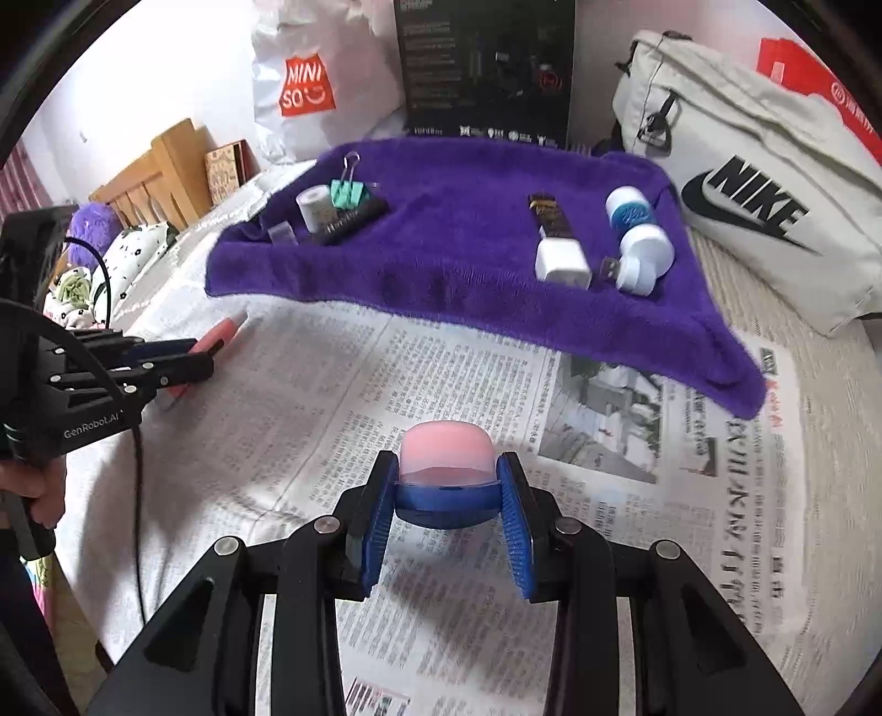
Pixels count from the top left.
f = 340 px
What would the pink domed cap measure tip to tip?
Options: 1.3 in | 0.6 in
1.3 in
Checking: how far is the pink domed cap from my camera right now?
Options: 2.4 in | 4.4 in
4.4 in
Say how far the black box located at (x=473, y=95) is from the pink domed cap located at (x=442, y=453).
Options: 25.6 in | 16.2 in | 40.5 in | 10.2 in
16.2 in
